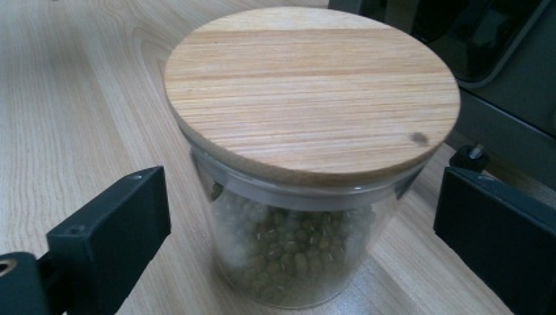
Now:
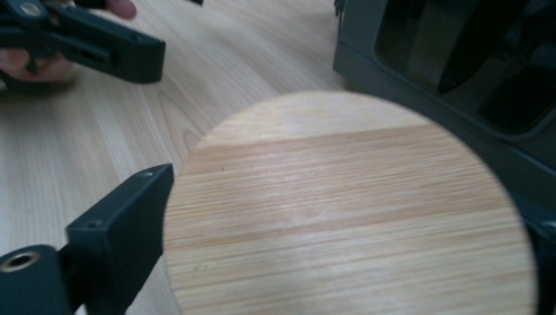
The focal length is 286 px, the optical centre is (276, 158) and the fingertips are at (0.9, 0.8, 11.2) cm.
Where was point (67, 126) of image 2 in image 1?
[69, 84]
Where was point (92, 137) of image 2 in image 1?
[93, 93]
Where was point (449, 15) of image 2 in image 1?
out of view
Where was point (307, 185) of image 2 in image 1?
[285, 53]
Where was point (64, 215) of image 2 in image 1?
[63, 155]
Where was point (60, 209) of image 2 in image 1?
[59, 150]
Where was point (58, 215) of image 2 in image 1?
[57, 155]
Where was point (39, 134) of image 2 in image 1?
[42, 90]
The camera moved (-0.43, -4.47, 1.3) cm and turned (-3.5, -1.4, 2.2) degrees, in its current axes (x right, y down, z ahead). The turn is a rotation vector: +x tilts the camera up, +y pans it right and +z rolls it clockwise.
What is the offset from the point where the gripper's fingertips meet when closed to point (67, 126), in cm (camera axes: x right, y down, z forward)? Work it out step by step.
Match in image 1: (69, 84)
Lens distortion: small
Corrected for the turn = (69, 84) rotated by (3.5, 1.4, -2.2) degrees = (73, 74)
Shift in y = 74 − 126 = -52 px
Pixels from centre = 74 − 158 = -84 px
Depth = (focal length × move down − pixels from centre × move ahead) / shift = (286 × (-4.47) − (-84) × 1.3) / (-52) = (-1278.42 − (-109.2)) / (-52) = -1169.22 / (-52) = 22.5 cm
Right of the camera ≈ -16.7 cm
Down from the camera ≈ -2.5 cm
From the fingertips = (right, down, depth) − fingertips = (-16.7, -2.5, 22.5) − (0.9, 0.8, 11.2) = (-17.6, -3.3, 11.3) cm
Is that point where the fingertips would close? no
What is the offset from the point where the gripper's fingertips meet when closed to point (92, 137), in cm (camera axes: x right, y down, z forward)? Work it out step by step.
Match in image 1: (93, 93)
Lens distortion: small
Corrected for the turn = (93, 93) rotated by (3.5, 1.4, -2.2) degrees = (97, 82)
Shift in y = 82 − 137 = -55 px
Pixels from centre = 82 − 158 = -76 px
Depth = (focal length × move down − pixels from centre × move ahead) / shift = (286 × (-4.47) − (-76) × 1.3) / (-55) = (-1278.42 − (-98.8)) / (-55) = -1179.62 / (-55) = 21.4 cm
Right of the camera ≈ -13.9 cm
Down from the camera ≈ -1.6 cm
From the fingertips = (right, down, depth) − fingertips = (-13.9, -1.6, 21.4) − (0.9, 0.8, 11.2) = (-14.8, -2.4, 10.2) cm
Is that point where the fingertips would close? no
